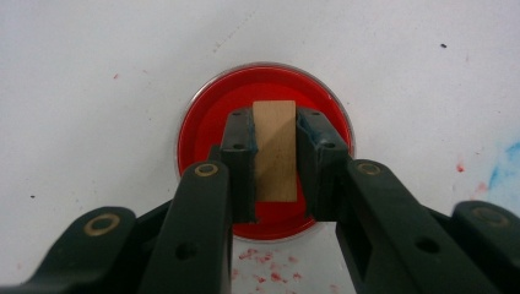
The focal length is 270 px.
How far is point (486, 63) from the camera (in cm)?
12.6
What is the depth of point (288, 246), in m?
0.130
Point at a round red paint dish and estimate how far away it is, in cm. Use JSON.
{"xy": [256, 82], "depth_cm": 12.1}
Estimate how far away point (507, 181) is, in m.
0.124
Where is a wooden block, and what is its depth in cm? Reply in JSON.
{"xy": [274, 113], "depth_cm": 10.1}
